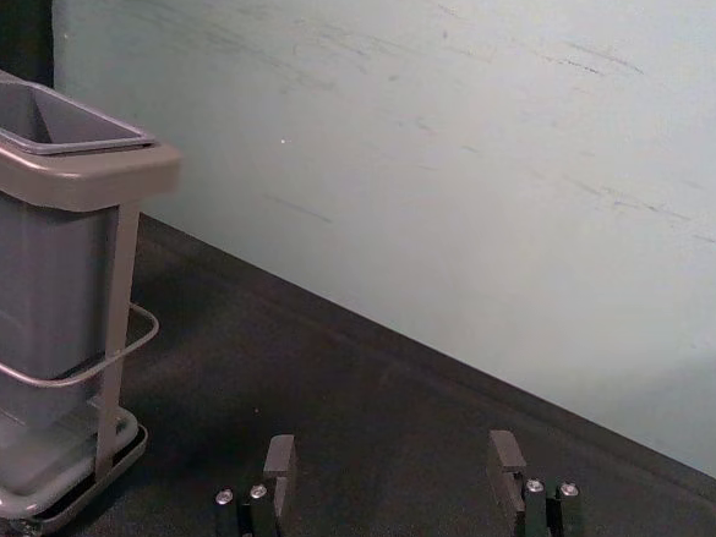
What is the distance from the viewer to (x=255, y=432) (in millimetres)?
292

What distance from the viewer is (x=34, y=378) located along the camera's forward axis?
0.565 ft

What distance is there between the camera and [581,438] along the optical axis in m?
0.381

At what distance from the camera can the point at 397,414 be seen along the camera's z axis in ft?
1.127

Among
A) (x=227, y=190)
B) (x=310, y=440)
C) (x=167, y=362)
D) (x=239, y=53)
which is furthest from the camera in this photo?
(x=227, y=190)

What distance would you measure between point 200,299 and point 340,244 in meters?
0.401

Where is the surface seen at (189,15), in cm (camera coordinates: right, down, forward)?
(-25.3, -37.9, 71.8)

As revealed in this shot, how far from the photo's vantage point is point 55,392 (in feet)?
0.619

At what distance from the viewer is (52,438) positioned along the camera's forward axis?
0.728 ft

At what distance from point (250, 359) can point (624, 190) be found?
1.744ft

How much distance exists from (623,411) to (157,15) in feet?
3.078

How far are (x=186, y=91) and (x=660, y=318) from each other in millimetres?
784

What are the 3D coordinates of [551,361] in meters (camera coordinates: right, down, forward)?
(0.297, 0.143, 0.738)

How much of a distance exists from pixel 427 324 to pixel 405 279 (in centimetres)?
8.4

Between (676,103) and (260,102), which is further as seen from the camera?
(260,102)

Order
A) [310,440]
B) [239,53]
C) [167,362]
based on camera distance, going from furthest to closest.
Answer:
[239,53] → [167,362] → [310,440]

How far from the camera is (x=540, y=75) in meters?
0.605

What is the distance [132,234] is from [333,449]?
0.188 m

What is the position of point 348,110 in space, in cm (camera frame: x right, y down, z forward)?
(-1.4, -22.8, 69.6)

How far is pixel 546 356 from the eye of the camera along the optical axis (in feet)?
2.419

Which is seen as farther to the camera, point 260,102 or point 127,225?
point 260,102

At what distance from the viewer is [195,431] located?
279 mm

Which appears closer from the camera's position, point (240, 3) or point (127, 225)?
point (127, 225)
